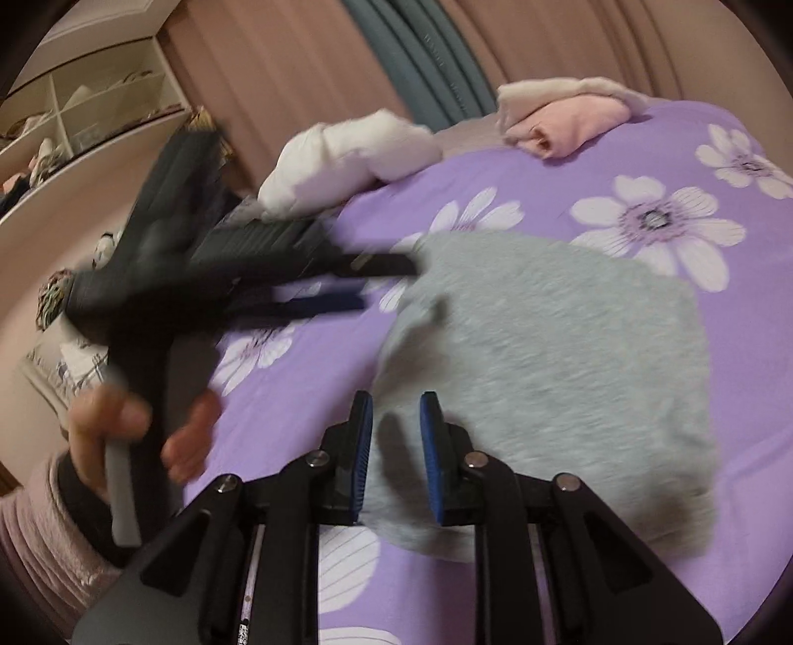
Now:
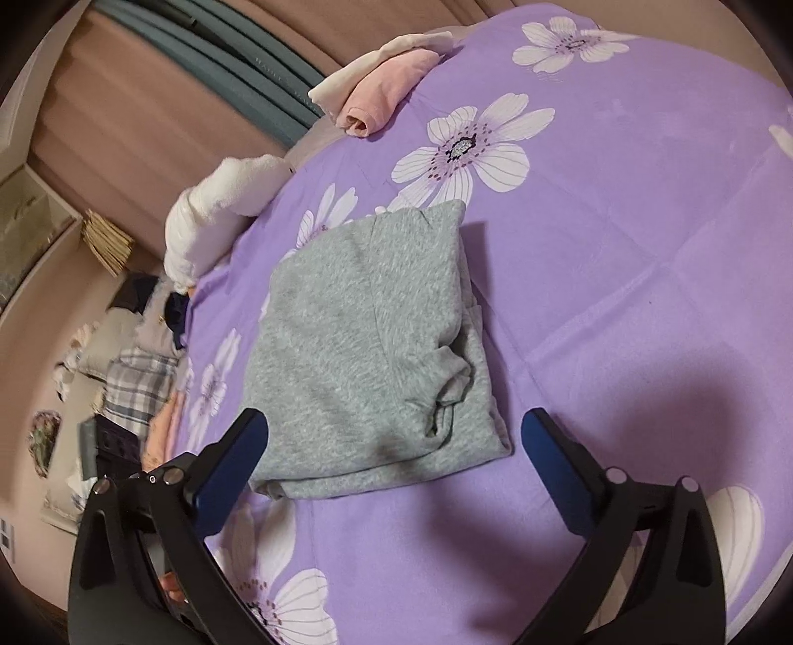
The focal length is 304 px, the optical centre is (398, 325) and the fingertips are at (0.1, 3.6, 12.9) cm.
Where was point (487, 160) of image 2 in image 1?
[687, 248]
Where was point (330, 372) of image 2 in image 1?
[545, 403]
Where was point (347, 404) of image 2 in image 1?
[559, 451]
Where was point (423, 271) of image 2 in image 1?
[669, 341]
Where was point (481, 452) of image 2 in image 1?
[694, 547]
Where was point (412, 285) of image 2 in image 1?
[662, 350]
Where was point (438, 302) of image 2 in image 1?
[699, 386]
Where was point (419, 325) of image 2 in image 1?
[680, 400]
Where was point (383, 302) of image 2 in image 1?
[626, 352]
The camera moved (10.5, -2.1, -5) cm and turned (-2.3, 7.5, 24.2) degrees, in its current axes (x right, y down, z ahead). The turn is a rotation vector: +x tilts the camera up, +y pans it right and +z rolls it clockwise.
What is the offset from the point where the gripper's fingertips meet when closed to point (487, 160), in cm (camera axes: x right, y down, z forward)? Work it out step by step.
Match in image 1: (687, 248)
Lens distortion: too large to triangulate
Estimated depth ≈ 25.7 cm
Right of the camera ≈ 8.7 cm
Down from the camera ≈ -16.1 cm
Offset = (right, down, depth) - fingertips = (8.7, -16.1, 25.7) - (0.1, 3.6, 12.9) = (8.6, -19.7, 12.8) cm
Between the fingers? no
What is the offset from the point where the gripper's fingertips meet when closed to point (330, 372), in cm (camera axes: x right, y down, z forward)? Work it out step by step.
Match in image 1: (545, 403)
Lens distortion: too large to triangulate
Estimated depth ≈ 18.6 cm
Right of the camera ≈ -4.3 cm
Down from the camera ≈ 3.0 cm
Offset = (right, down, depth) - fingertips = (-4.3, 3.0, 18.6) - (0.1, 3.6, 12.9) = (-4.4, -0.6, 5.7) cm
Between the fingers? no
